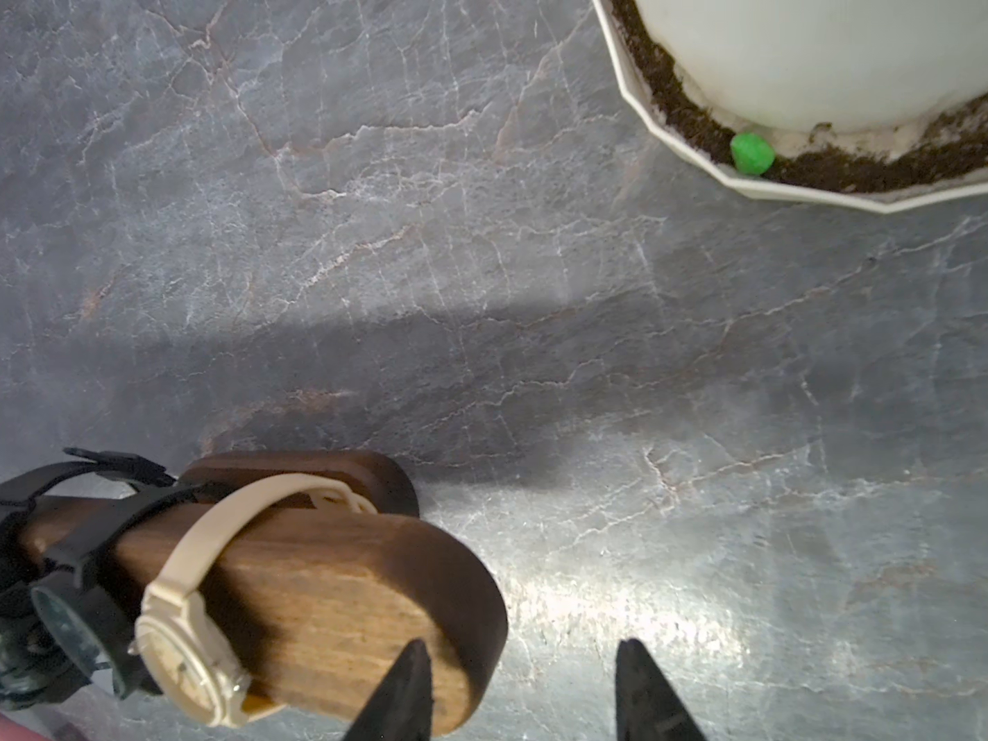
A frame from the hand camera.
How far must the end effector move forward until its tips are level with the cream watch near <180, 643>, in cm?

1.1 cm.

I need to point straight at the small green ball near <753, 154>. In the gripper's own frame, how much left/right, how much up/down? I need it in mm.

67 mm right; 88 mm up.

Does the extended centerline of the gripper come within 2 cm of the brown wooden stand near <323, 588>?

Nope.

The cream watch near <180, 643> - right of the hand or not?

Nope.

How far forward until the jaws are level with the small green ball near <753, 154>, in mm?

90 mm.

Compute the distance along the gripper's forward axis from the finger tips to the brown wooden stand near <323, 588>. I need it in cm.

1.0 cm.

